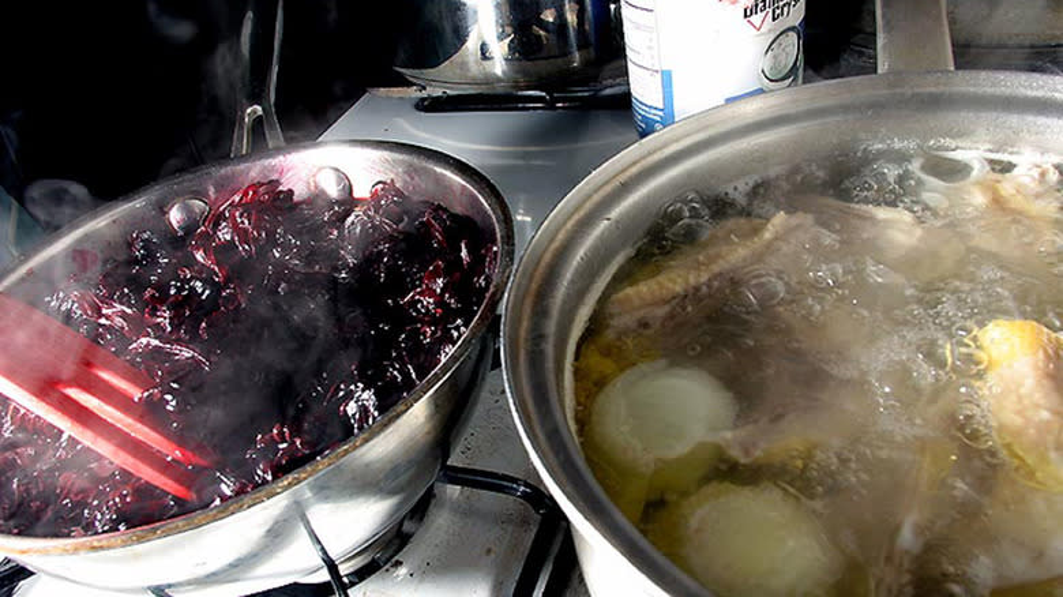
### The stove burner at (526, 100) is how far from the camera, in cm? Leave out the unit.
67

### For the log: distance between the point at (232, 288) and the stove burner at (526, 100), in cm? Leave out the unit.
28

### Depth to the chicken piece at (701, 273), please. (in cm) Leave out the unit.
43

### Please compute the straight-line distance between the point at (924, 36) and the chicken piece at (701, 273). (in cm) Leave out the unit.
17

